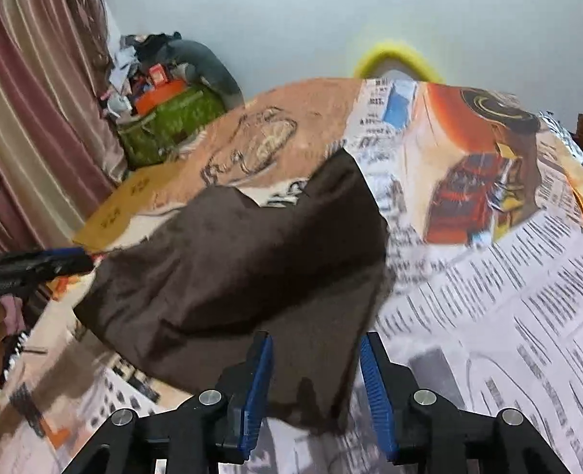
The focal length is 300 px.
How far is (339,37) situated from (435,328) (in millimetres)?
1371

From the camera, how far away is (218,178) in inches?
22.53

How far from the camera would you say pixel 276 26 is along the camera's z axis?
3.918 feet

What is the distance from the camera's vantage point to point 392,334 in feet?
0.53

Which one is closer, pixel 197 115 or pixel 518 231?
pixel 518 231

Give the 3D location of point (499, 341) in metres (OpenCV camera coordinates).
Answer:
(0.117, 0.056, 0.129)

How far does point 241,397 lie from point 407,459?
48 millimetres

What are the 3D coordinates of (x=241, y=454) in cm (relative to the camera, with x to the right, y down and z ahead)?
(-1.3, 5.1, 5.6)

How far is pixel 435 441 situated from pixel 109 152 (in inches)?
78.38

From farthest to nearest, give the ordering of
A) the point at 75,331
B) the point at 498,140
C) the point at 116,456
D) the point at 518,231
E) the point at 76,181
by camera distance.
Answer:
the point at 76,181, the point at 498,140, the point at 75,331, the point at 518,231, the point at 116,456

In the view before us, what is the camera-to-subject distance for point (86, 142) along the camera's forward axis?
1434 mm

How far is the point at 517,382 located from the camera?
4.20 inches

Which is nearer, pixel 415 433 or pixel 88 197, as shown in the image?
pixel 415 433

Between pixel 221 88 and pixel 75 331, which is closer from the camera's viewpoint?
pixel 75 331

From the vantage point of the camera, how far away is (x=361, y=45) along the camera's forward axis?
43.67 inches

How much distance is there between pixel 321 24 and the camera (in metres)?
1.11

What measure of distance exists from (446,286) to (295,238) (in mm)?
104

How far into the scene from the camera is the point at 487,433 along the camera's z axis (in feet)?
0.17

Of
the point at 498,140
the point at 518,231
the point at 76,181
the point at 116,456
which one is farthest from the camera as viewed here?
the point at 76,181

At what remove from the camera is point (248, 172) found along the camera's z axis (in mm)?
536

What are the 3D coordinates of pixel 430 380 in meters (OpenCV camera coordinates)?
(0.073, 0.074, 0.130)

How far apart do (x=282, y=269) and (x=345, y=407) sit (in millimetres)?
86

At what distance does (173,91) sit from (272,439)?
1618 mm
